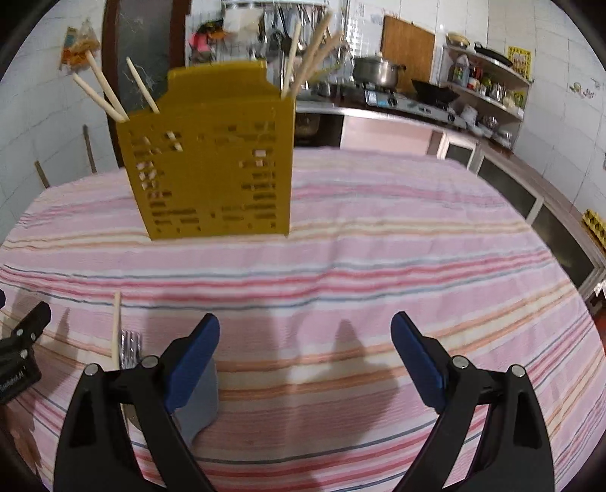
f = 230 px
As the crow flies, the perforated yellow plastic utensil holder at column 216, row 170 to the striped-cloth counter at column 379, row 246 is 16 cm.
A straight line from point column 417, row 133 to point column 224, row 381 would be 130 cm long.
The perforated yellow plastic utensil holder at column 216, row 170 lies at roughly 17 cm from the camera.
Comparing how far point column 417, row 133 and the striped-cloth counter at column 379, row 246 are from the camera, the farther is point column 417, row 133.
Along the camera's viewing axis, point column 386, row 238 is 23 cm out.
